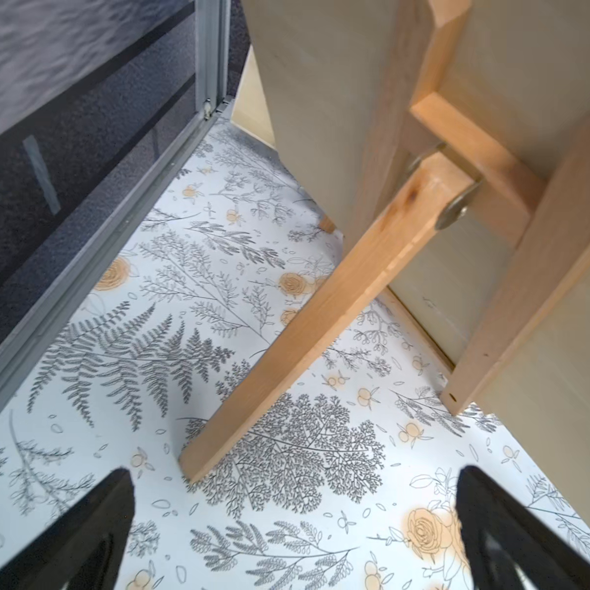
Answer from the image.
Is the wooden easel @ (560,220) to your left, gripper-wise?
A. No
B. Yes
A. No
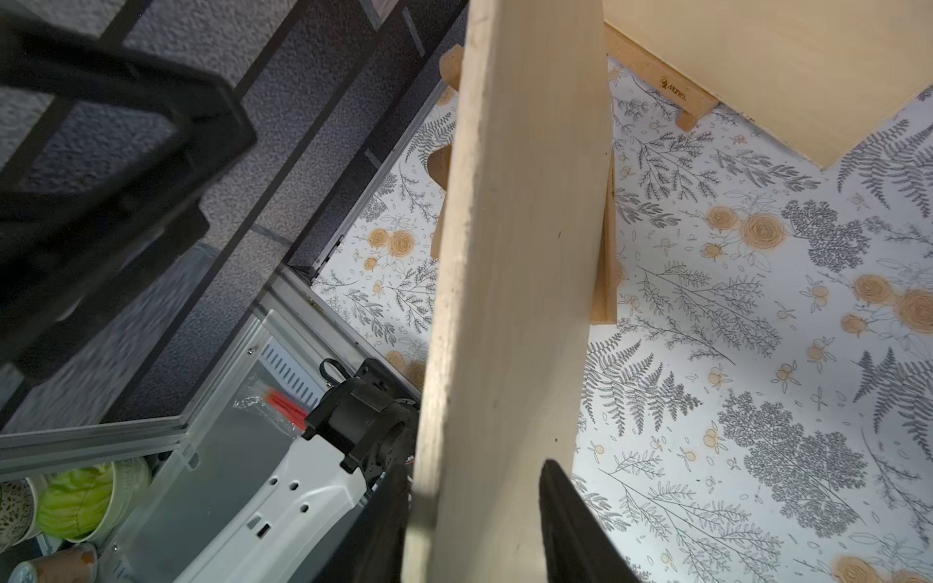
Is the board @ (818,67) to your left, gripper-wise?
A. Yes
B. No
B. No
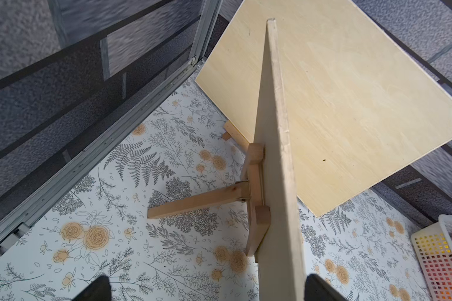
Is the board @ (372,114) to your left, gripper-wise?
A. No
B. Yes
A. No
